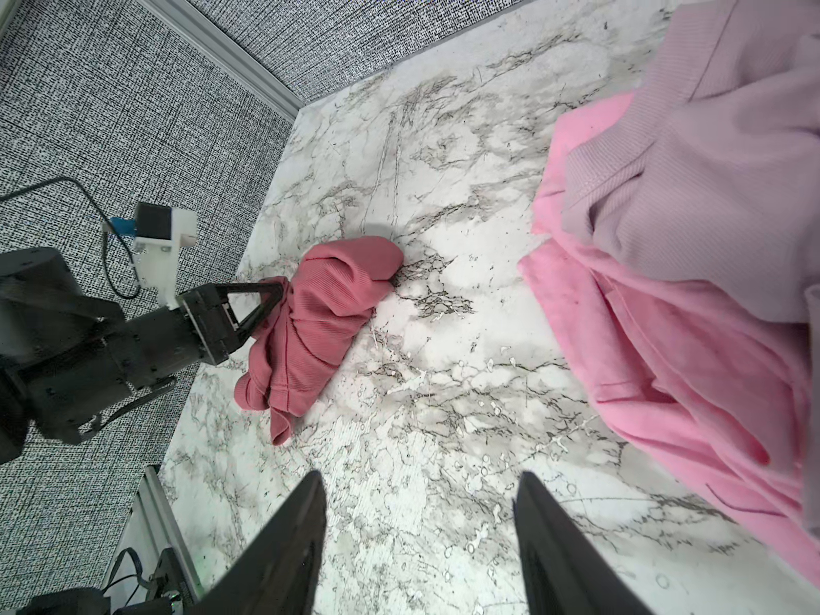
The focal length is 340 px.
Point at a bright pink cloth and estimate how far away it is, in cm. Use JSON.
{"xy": [694, 374], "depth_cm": 15.6}
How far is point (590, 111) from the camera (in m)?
0.26
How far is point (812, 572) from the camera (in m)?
0.14
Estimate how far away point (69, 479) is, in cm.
57.7
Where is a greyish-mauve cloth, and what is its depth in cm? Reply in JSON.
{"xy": [752, 182], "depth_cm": 13.1}
